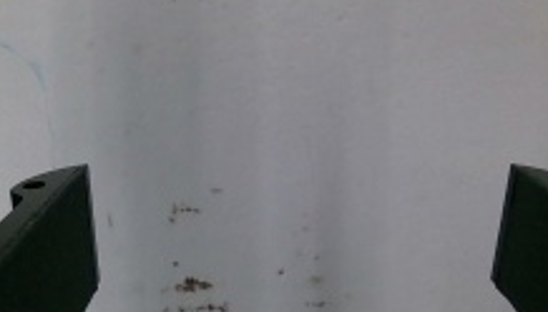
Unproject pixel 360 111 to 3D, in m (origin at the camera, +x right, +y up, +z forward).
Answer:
(0.035, 0.018, 0.227)

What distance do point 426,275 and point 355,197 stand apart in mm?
43

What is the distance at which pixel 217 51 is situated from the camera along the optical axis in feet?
0.770

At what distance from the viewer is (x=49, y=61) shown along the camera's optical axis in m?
0.246

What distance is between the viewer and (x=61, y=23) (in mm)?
244

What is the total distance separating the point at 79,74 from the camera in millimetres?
244

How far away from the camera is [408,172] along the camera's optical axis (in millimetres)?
225

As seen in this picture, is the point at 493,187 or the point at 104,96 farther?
the point at 104,96

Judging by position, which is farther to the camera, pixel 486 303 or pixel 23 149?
pixel 23 149

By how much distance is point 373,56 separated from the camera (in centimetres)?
22.6

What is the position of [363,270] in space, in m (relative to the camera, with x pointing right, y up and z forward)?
(0.037, -0.048, 0.229)

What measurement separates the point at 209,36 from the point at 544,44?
5.23 inches

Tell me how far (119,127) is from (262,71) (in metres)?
0.069

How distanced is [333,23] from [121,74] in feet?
0.308

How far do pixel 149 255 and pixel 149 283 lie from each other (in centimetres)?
1.3

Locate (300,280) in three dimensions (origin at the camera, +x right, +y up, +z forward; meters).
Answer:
(0.011, -0.054, 0.233)

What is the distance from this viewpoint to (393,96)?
225 mm

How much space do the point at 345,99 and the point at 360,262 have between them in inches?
2.70

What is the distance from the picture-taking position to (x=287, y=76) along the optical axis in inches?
9.09

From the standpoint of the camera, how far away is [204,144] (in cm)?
23.7
